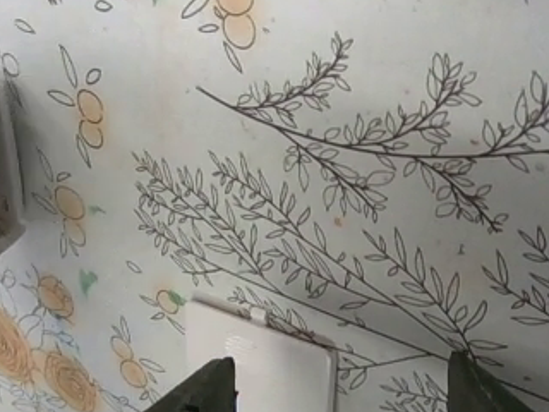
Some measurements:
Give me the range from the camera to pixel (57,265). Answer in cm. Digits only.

23.1

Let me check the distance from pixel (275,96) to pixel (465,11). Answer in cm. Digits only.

4.7

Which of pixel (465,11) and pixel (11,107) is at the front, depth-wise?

pixel (465,11)

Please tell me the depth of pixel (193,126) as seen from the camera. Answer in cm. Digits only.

17.0

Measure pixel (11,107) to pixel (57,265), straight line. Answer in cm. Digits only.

5.2

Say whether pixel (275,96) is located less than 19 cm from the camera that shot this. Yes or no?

Yes

